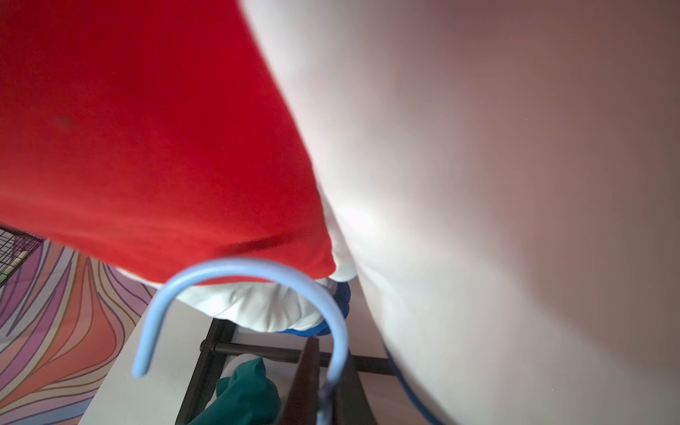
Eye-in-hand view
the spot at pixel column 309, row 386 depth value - 2.7 inches
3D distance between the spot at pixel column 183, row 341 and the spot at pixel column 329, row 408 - 23.2 inches
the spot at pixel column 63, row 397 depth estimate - 20.9 inches
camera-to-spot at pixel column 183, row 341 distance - 20.5 inches
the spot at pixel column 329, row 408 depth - 2.7 inches
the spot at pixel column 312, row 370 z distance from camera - 2.9 inches
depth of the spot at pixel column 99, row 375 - 23.1 inches
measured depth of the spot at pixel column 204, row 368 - 16.9 inches
